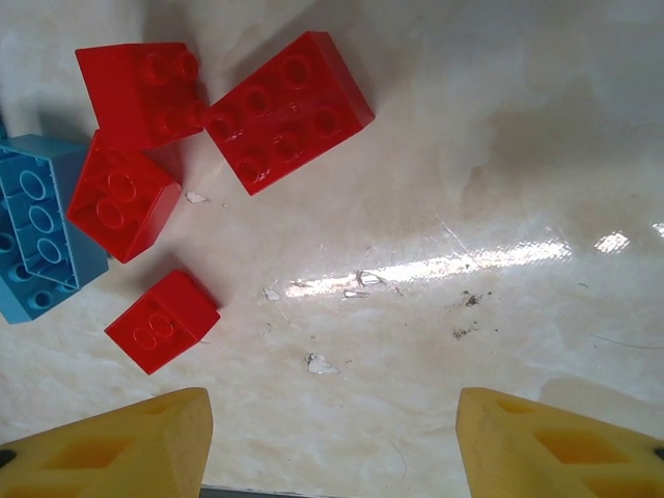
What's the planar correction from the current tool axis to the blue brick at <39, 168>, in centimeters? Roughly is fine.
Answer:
left: 12, then up: 3
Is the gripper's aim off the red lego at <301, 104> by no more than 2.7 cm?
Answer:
no
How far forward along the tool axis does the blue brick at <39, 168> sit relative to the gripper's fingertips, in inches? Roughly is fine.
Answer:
4
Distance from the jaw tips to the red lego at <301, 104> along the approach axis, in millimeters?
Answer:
63
